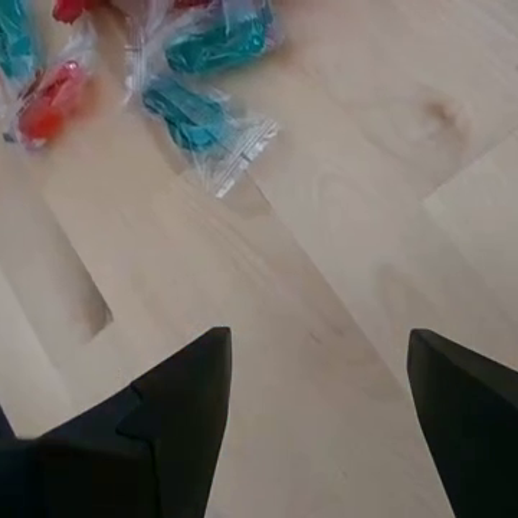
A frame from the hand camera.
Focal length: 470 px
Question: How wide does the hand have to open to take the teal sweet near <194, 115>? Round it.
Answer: Roughly 2 centimetres.

